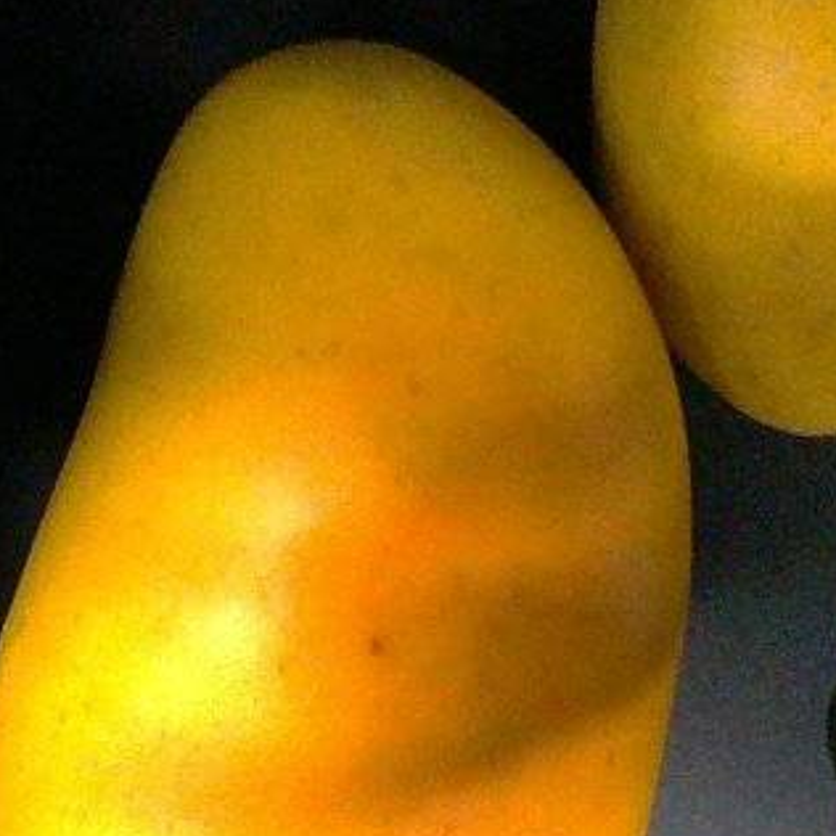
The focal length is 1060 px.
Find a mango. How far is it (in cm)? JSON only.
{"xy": [326, 498], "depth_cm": 7.7}
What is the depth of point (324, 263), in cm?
8.1
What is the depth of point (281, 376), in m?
0.078
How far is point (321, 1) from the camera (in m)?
0.139
